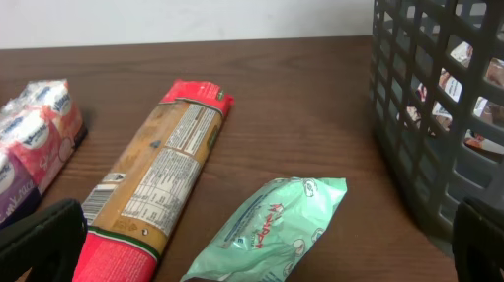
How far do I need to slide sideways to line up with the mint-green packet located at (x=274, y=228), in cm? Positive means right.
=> 2.6
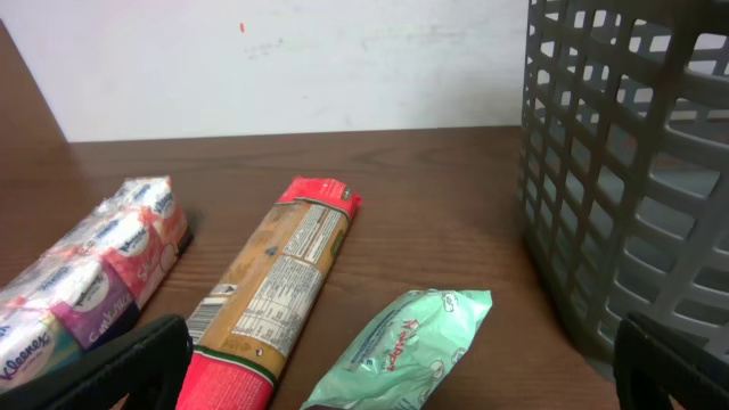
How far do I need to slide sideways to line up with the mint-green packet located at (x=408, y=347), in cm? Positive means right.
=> 2.6
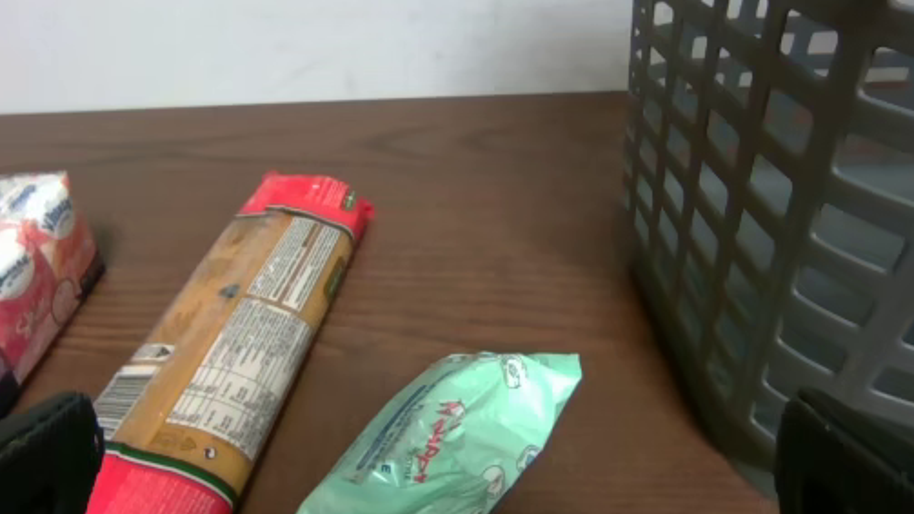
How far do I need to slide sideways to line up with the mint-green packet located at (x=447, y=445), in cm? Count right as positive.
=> 2.6
